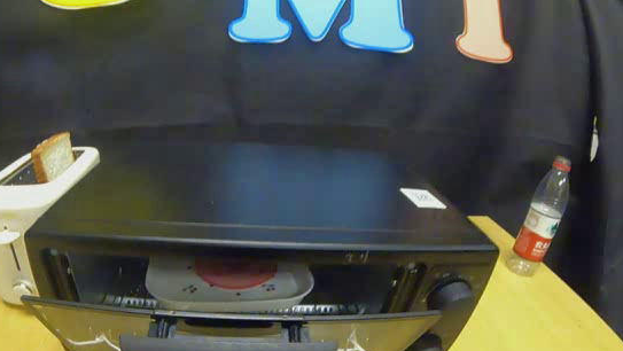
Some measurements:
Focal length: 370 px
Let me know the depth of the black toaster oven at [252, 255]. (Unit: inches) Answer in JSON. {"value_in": 8.3}
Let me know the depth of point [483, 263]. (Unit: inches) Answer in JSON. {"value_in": 9.5}
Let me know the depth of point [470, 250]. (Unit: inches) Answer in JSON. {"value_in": 9.3}
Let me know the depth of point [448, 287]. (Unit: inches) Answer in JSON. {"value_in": 9.4}
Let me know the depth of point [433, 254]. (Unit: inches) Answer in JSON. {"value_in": 9.1}
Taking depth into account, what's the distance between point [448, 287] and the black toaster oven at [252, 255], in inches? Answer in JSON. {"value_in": 5.5}
